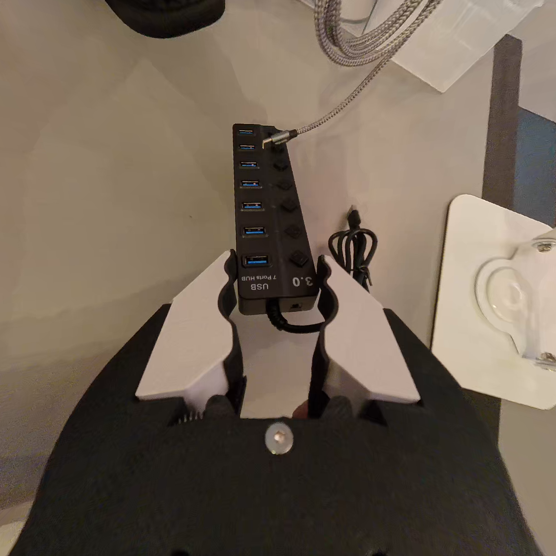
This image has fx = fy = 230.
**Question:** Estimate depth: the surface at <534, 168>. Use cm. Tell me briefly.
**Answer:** Looking through the camera, the surface at <534, 168> is about 32.3 centimetres away.

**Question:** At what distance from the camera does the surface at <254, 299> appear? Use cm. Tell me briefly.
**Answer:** The estimated depth of the surface at <254, 299> from the camera is 12.3 centimetres.

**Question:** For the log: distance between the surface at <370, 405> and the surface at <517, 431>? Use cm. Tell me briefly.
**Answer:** The Euclidean distance from the surface at <370, 405> to the surface at <517, 431> measures 32.6 centimetres.

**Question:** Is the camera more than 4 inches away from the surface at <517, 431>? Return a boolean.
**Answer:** True

